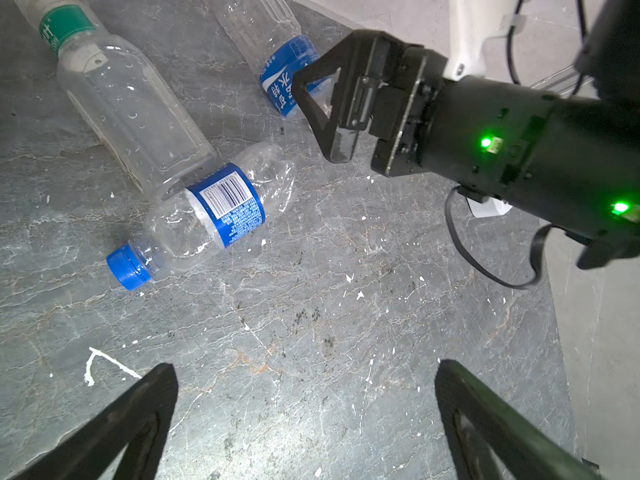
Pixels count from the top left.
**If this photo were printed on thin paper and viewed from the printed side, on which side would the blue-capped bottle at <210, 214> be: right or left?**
Left

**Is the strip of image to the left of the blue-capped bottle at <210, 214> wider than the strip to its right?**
No

